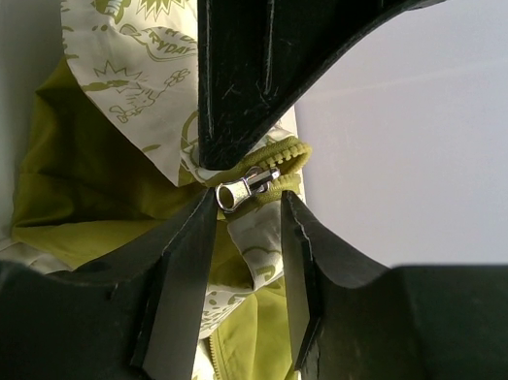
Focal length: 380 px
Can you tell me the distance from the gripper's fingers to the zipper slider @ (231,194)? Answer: Estimated at 0.6 centimeters.
